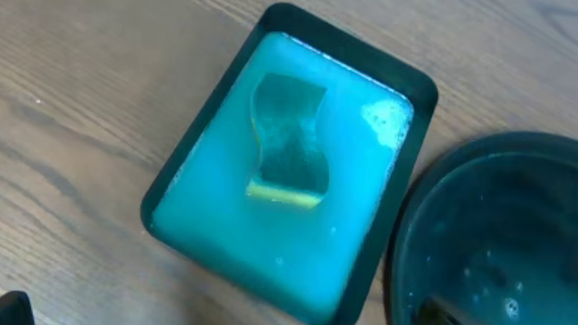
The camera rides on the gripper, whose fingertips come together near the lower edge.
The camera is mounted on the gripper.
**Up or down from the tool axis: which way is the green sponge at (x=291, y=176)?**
down

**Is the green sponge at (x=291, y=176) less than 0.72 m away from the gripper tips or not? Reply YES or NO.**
YES

